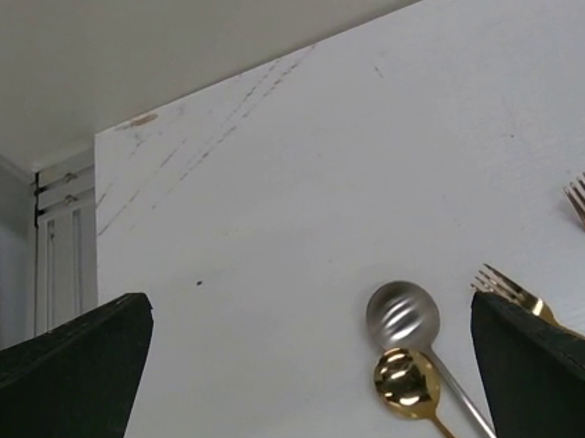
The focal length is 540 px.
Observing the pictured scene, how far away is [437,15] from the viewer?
0.499 m

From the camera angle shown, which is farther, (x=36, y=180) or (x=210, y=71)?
(x=36, y=180)

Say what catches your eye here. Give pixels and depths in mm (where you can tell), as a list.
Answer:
- silver spoon (403, 314): 353 mm
- gold spoon (407, 380): 331 mm
- gold fork (511, 289)

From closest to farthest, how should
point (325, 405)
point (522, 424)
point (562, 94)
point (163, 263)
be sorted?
point (522, 424)
point (325, 405)
point (562, 94)
point (163, 263)

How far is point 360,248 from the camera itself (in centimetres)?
41.2

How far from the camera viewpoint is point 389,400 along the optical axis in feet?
1.089

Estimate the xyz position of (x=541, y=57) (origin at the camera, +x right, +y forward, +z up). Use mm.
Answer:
(207, 440, 134)

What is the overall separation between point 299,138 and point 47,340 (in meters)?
0.391

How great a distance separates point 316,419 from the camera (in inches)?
14.20

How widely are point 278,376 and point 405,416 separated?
0.097 metres

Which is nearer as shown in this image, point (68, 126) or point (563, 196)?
point (563, 196)

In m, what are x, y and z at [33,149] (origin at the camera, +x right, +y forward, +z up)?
(-0.269, 0.584, 0.071)

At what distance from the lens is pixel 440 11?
19.68 inches

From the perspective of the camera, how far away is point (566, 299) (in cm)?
34.3

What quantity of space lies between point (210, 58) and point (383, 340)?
1.067ft

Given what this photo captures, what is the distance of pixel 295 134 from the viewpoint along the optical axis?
0.488 m

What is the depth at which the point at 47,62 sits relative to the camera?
50.0 centimetres

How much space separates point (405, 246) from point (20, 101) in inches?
15.23
